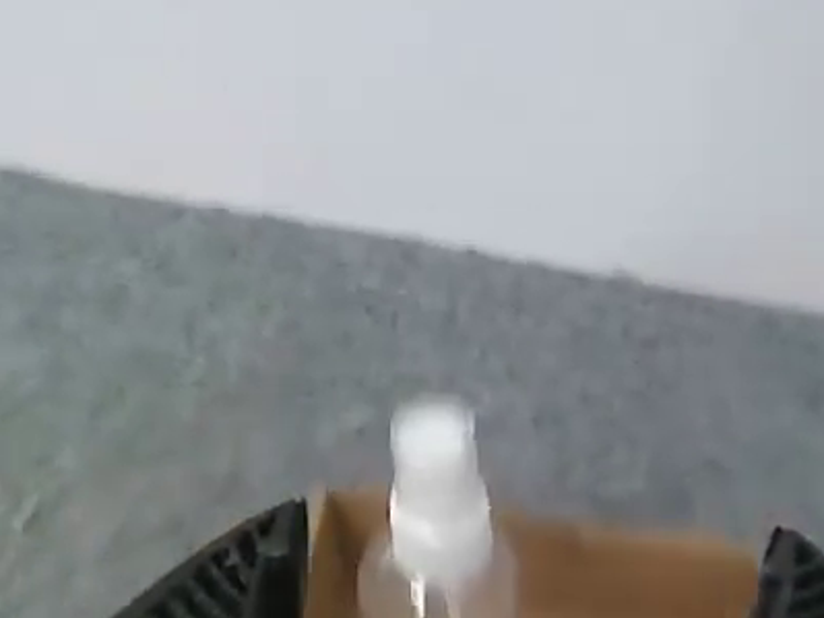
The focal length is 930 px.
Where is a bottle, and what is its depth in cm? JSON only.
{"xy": [438, 577], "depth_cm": 21.0}
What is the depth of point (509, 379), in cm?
39.1
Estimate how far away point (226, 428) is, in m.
0.371
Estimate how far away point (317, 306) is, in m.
0.419
